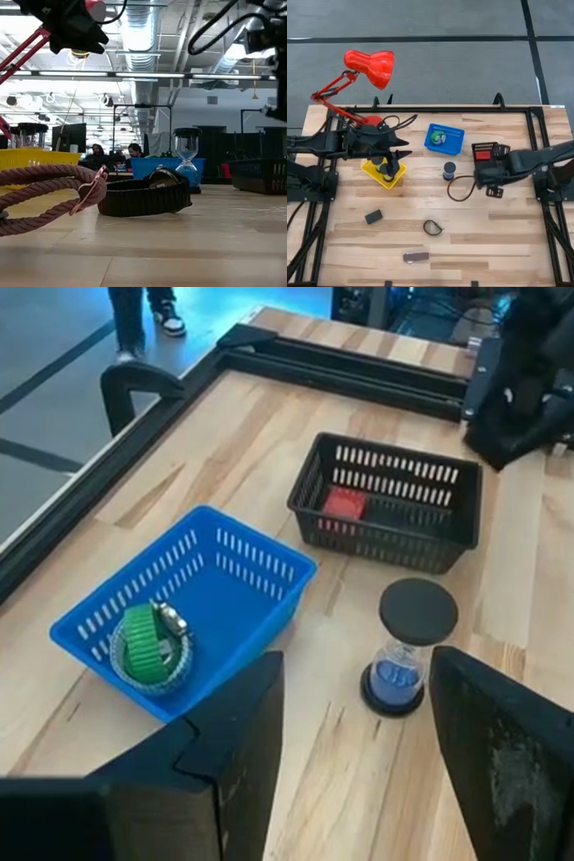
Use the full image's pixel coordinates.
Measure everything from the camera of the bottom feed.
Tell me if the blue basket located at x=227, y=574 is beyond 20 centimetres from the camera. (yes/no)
Yes.
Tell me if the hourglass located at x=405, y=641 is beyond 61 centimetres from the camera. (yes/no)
No.
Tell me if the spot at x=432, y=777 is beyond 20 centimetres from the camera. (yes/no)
Yes.
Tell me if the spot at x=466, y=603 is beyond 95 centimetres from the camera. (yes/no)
No.
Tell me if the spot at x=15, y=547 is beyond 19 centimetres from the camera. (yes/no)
Yes.
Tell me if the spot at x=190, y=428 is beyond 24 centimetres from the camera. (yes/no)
Yes.
